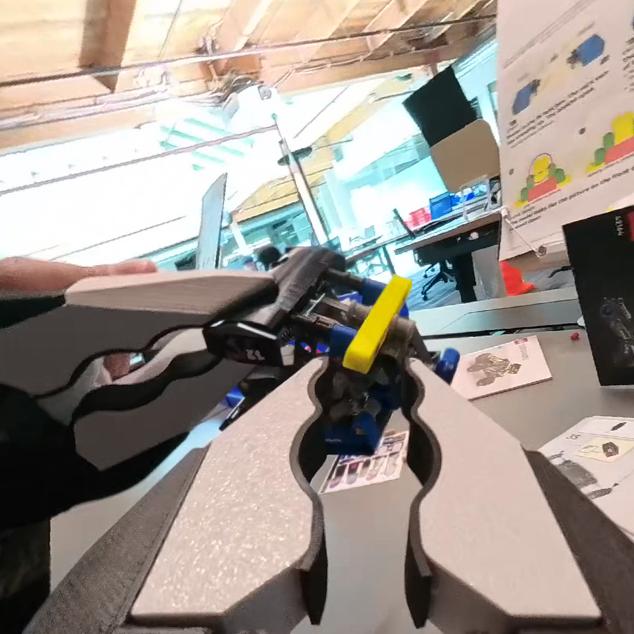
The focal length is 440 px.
Which is closest to the camera between the point at (59, 535) and the point at (236, 586)?
=> the point at (236, 586)
Which is farther out, the point at (6, 98) or the point at (516, 494)?
=> the point at (6, 98)
For the log: distance between the point at (59, 535) and the point at (518, 114)? No need to be exact. Don't use digits.
=> twenty-nine inches
